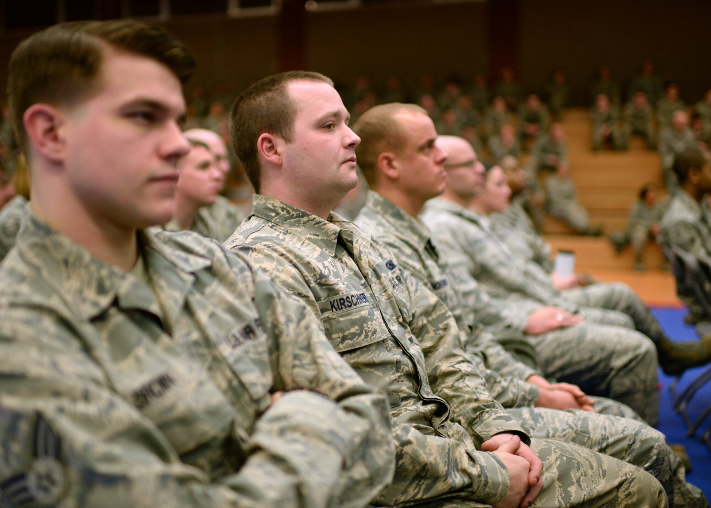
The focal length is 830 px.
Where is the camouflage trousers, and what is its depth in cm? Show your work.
Location: (603, 363)
Edges: (529, 335), (657, 388)
Span in pixels = √((657 - 529)² + (388 - 335)²) = 139 px
Physical span ≈ 34.6 cm
Depth = focal length × physical span / span in pixels = 830 × 34.6 / 139 = 206.6 cm
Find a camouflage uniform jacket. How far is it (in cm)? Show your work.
Location: (438, 280)
Edges: (368, 193), (528, 404)
Span in pixels = √((528 - 368)² + (404 - 193)²) = 265 px
Physical span ≈ 56.0 cm
Depth = focal length × physical span / span in pixels = 830 × 56.0 / 265 = 175.4 cm
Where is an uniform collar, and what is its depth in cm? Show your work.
Location: (106, 277)
Edges: (19, 255), (188, 286)
Span in pixels = √((188 - 19)² + (286 - 255)²) = 172 px
Physical span ≈ 20.2 cm
Depth = focal length × physical span / span in pixels = 830 × 20.2 / 172 = 97.5 cm
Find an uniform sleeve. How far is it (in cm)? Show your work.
Location: (333, 383)
Edges: (261, 272), (382, 486)
Span in pixels = √((382 - 261)² + (486 - 272)²) = 246 px
Physical span ≈ 32.1 cm
Depth = focal length × physical span / span in pixels = 830 × 32.1 / 246 = 108.3 cm
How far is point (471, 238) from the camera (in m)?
2.319
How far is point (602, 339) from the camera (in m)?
2.070
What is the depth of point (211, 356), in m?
1.035
